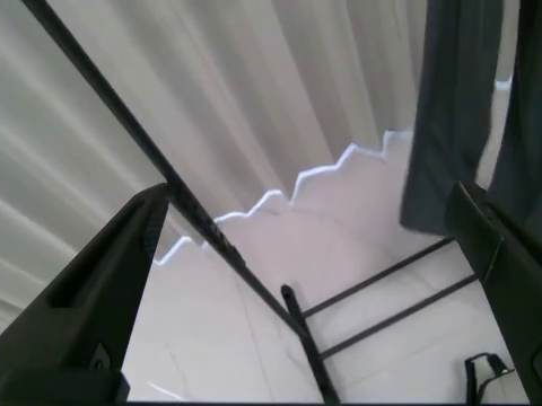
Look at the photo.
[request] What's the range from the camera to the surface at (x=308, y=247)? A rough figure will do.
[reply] about 131 centimeters
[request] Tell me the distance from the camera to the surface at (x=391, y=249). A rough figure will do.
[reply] about 119 centimeters
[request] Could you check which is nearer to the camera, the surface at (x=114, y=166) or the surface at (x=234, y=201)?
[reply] the surface at (x=114, y=166)
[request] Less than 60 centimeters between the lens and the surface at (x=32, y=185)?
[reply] no
